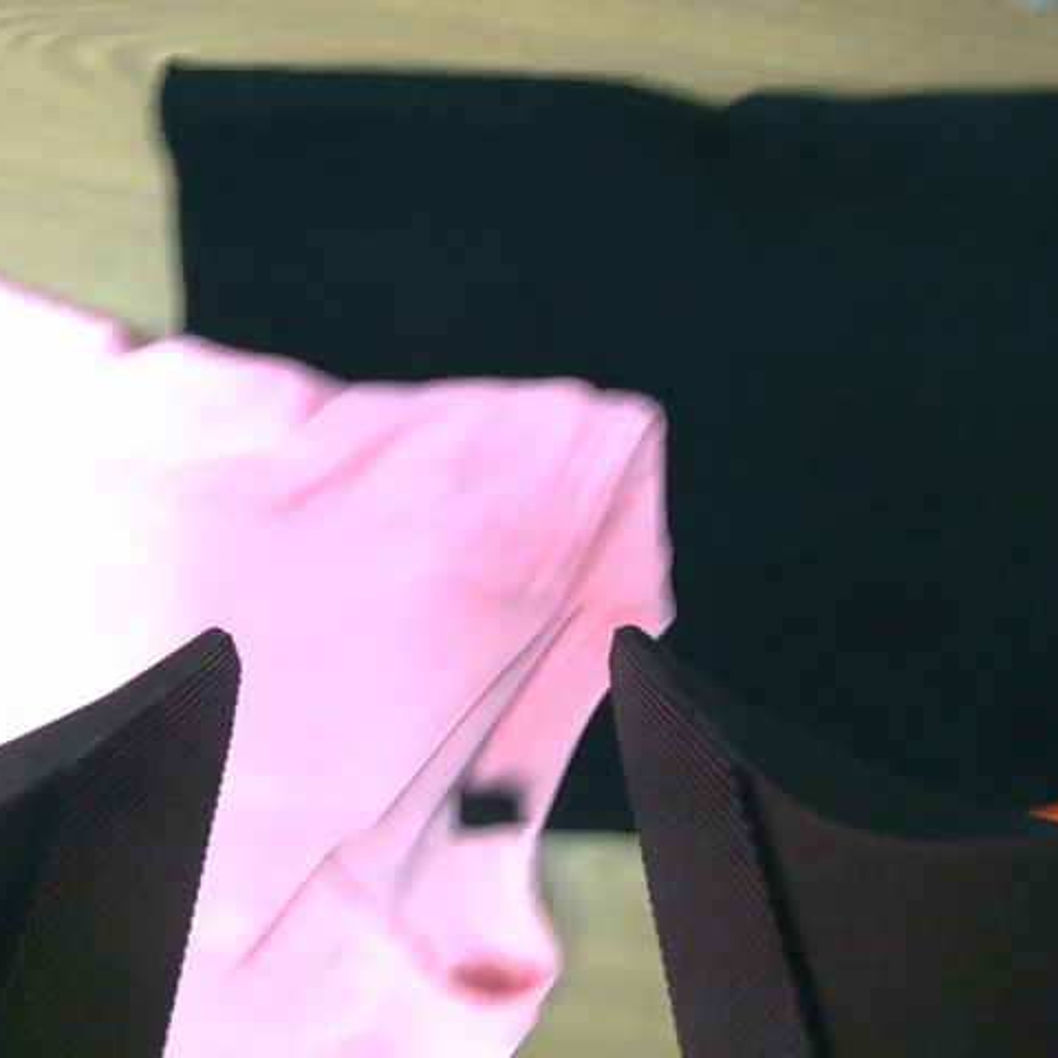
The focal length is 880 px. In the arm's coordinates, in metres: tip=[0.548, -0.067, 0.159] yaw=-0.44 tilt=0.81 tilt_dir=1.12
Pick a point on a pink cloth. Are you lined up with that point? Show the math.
Pink cloth: pixel (14, 505)
Going straight down, the gripper lands at: (434, 582)
Offset right in the picture ≈ -0.135 m
Offset up in the picture ≈ 0.024 m
Picture right, in the arm's axes = (cos(yaw), sin(yaw)) = (cos(-0.44), sin(-0.44)) = (0.905, -0.426)
Picture up, in the arm's axes = (-sin(yaw), cos(yaw)) = (0.426, 0.905)
Move = offset right · picture right + offset up · picture up = -0.135 · (0.905, -0.426) + 0.024 · (0.426, 0.905) = (-0.112, 0.079) m
Target = tip + move = (0.548, -0.067) + (-0.112, 0.079) = (0.436, 0.012) m
Distance to move = √((-0.112)² + 0.079²) = 0.137 m
Lined up (within 0.02 m)? 0.137 ≥ 0.02, so no
